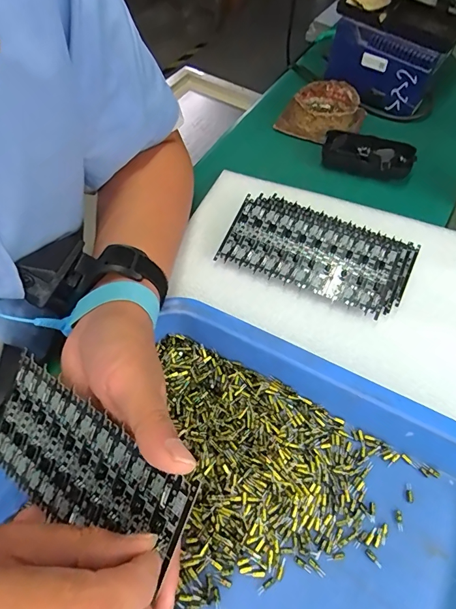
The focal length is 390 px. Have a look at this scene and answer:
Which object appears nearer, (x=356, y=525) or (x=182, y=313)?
(x=356, y=525)

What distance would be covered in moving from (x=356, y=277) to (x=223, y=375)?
15.3cm

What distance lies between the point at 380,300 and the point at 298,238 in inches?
3.89

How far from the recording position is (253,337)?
317 mm

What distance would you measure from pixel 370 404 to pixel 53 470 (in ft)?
0.725

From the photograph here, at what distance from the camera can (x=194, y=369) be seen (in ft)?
1.113

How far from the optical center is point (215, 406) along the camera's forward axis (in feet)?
1.038

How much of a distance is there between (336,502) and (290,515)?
0.114 feet

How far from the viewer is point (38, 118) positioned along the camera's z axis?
9.99 inches

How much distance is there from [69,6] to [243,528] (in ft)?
1.139

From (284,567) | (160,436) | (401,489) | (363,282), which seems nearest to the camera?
(160,436)

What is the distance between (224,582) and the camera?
251 mm

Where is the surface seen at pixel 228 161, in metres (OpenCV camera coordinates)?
(0.003, -0.221, 0.605)

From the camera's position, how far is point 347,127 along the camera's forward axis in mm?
500

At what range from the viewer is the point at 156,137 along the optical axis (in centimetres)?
37.2

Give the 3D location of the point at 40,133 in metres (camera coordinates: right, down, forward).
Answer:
(-0.120, -0.110, 0.261)

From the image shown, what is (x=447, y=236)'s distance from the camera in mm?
398

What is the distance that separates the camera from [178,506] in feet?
0.636

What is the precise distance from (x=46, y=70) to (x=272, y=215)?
0.220 m

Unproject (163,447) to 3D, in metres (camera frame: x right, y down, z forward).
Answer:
(-0.030, 0.069, 0.188)

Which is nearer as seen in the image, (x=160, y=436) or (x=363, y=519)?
(x=160, y=436)

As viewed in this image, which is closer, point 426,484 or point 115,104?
point 426,484

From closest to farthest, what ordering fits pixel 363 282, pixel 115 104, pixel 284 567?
pixel 284 567
pixel 115 104
pixel 363 282
